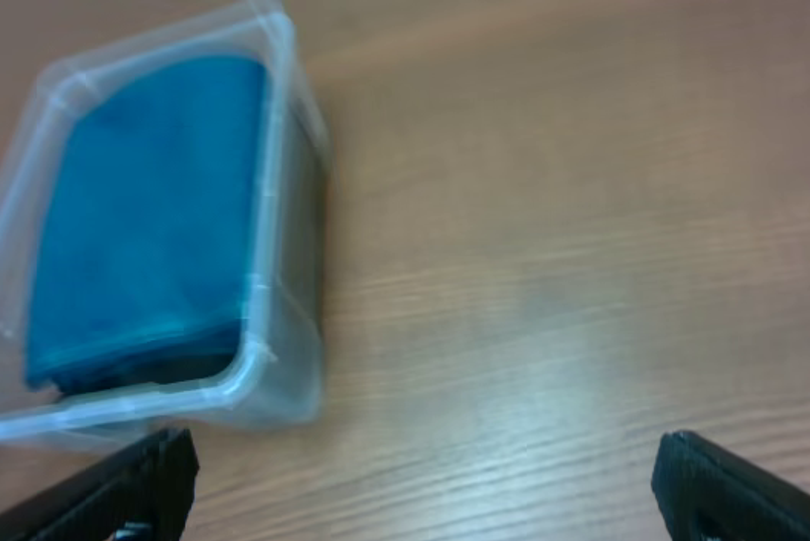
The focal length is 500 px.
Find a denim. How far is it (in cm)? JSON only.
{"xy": [144, 252], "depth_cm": 39.4}
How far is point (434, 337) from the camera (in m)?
0.431
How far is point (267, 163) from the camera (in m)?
0.387
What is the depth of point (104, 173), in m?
0.456
